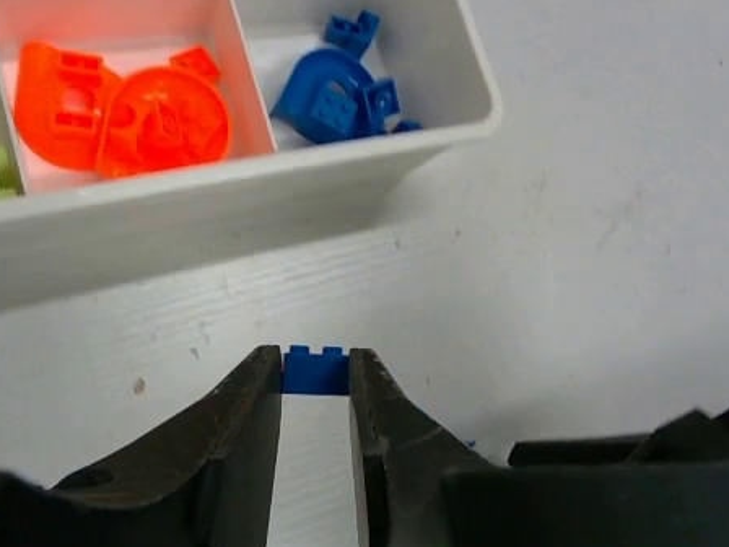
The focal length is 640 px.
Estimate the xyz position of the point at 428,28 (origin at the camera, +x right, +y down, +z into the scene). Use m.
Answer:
(0.028, -0.106, 0.278)

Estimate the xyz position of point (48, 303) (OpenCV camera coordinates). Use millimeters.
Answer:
(-120, 11, 236)

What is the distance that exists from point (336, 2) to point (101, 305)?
0.168 m

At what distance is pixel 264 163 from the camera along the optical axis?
8.37 inches

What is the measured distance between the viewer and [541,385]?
30.6 cm

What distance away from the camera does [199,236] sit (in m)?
0.263

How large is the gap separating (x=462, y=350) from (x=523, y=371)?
3.3 cm

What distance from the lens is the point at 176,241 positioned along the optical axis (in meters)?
0.259

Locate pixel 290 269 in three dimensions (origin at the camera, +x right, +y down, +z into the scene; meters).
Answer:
(-0.032, -0.002, 0.274)

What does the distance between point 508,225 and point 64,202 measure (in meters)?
0.210

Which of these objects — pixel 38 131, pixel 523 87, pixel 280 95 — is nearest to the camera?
pixel 38 131

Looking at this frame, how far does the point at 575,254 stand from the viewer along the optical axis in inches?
13.07

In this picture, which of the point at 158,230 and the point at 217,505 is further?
the point at 158,230

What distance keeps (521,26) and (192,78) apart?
195mm

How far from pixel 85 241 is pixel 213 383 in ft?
0.242

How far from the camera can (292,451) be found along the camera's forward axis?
256 millimetres

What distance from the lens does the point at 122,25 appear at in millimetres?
254

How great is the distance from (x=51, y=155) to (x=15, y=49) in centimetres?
4.6

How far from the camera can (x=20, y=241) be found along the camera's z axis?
212 millimetres

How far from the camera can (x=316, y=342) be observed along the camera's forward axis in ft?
0.887

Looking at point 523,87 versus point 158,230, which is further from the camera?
point 523,87

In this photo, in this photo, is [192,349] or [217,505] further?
[192,349]

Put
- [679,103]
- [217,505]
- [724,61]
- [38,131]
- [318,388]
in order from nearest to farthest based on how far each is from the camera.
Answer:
[217,505] < [318,388] < [38,131] < [679,103] < [724,61]
